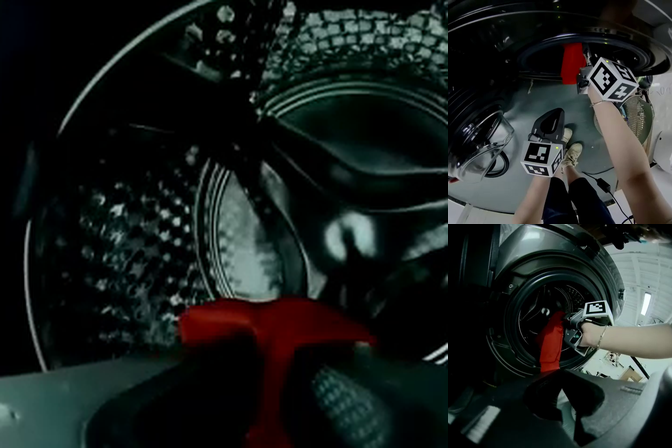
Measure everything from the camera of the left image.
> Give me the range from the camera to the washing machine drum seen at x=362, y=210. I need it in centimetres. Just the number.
38
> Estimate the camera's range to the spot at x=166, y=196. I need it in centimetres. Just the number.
42
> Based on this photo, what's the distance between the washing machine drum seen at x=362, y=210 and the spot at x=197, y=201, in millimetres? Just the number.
264
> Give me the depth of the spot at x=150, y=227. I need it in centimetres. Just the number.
41
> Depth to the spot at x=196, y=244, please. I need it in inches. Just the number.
19
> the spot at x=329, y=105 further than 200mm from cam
Yes
